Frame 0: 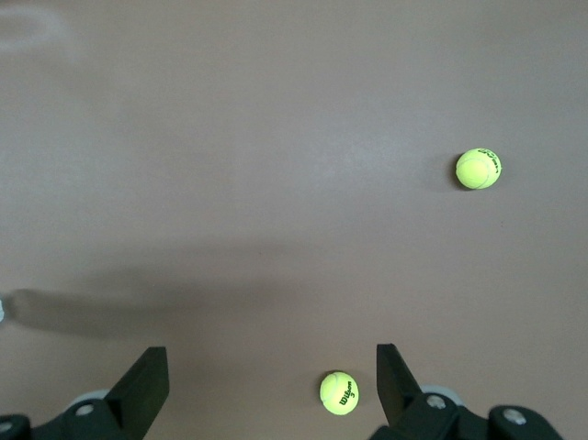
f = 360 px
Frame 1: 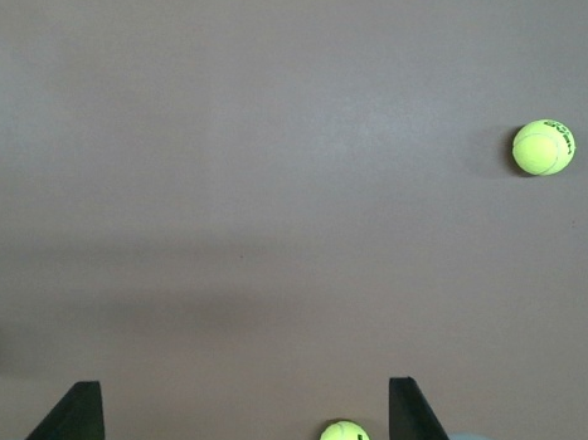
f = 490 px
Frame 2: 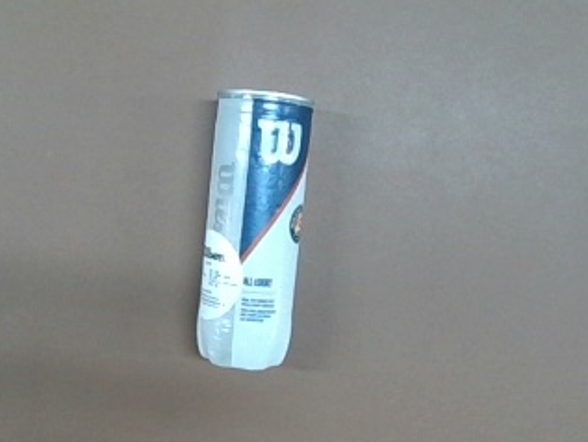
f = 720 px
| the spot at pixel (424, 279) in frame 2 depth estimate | 61.0 cm |
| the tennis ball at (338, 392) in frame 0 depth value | 60.4 cm |
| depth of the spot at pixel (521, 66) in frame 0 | 59.6 cm |
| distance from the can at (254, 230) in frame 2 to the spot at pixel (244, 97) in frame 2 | 9.7 cm |
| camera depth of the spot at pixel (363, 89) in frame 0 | 60.9 cm |
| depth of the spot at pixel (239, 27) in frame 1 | 60.9 cm |
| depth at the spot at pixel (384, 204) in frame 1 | 63.4 cm |
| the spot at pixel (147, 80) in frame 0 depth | 61.8 cm |
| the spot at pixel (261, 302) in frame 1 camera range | 64.9 cm |
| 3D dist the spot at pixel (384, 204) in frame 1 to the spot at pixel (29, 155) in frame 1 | 47.1 cm |
